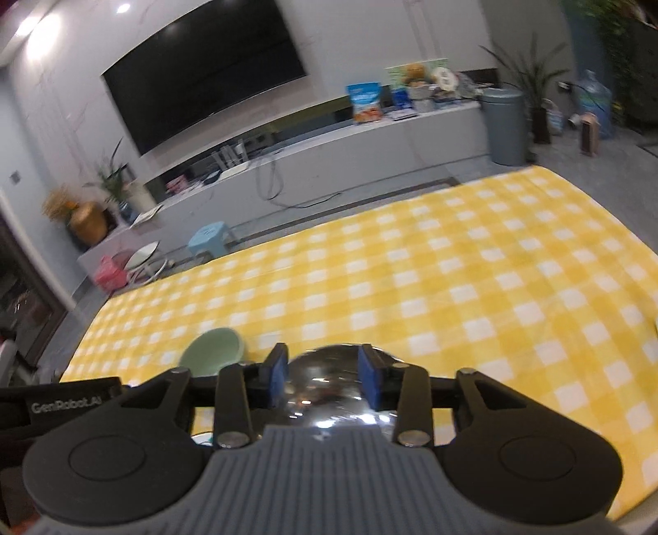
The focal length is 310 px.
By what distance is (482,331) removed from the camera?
28.4 centimetres

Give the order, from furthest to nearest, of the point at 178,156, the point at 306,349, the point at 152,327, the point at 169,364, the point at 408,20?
the point at 178,156 > the point at 408,20 > the point at 152,327 > the point at 169,364 > the point at 306,349

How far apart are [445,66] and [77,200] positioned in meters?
2.71

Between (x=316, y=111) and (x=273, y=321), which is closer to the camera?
(x=273, y=321)

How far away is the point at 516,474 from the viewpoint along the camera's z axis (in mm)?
41

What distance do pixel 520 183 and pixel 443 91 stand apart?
49.87 inches

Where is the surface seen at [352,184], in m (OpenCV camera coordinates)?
(0.151, -0.496, 1.595)

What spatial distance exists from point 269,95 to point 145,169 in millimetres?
964

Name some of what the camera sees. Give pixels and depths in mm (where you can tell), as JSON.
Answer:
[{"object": "worktop", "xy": [473, 280], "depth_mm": 339}, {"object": "metal bowl", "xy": [329, 387]}]

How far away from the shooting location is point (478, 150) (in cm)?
143.4

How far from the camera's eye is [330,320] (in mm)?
374

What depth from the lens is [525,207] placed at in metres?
0.41

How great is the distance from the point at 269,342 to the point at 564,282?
37.0 cm

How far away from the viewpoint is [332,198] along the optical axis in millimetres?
1595

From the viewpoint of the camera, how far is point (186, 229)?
1.74 metres

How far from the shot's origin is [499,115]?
45.43 inches

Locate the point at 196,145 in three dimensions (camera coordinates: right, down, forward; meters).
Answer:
(-0.786, -0.814, 1.661)

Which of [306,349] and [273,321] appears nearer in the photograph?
[306,349]
